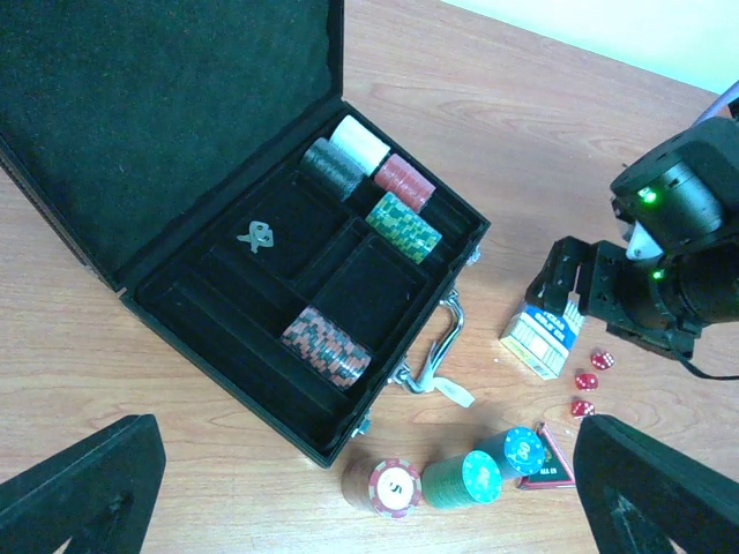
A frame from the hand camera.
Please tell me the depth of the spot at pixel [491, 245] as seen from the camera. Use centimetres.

51.2 cm

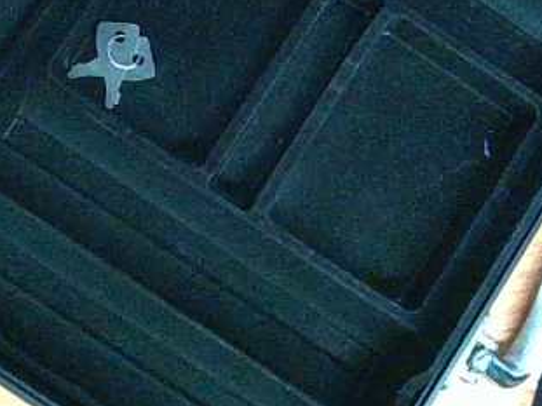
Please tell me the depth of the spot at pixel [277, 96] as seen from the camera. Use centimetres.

27.1 cm

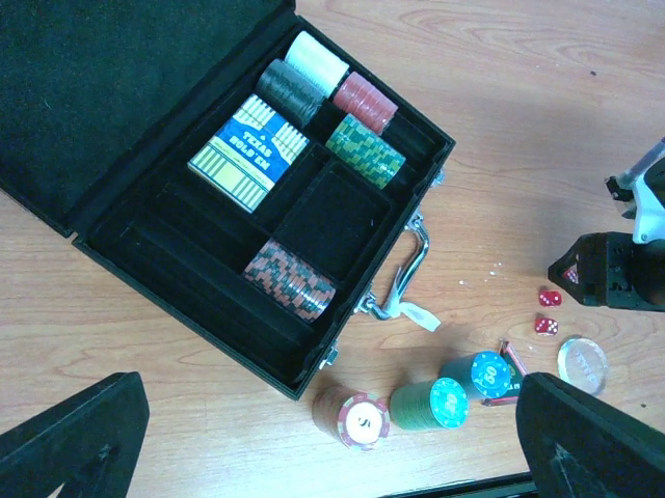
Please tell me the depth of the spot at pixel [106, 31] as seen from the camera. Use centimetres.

24.1 cm

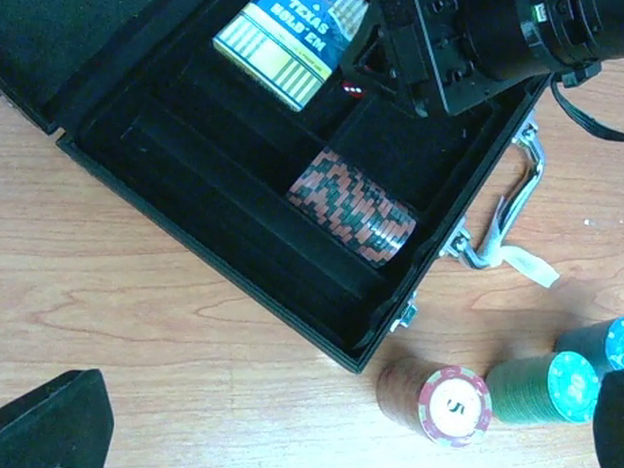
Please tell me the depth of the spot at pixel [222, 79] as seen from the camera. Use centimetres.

31.8 cm

